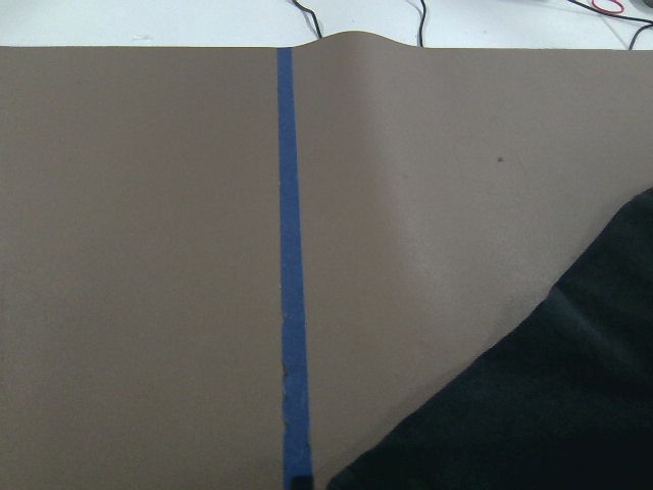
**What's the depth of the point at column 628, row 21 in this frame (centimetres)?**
60.4 centimetres

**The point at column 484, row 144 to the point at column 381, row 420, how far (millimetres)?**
176 millimetres

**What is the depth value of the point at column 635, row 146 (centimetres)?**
28.4 centimetres

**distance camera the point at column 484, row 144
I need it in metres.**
0.279 metres

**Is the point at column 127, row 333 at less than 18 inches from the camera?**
Yes

